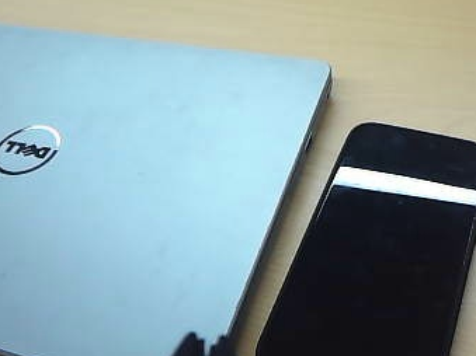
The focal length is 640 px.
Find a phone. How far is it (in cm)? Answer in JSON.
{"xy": [360, 330], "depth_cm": 28.5}
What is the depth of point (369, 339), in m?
0.281
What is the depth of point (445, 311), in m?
0.286
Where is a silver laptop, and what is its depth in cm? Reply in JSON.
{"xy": [82, 213], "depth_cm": 34.1}
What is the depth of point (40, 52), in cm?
45.4
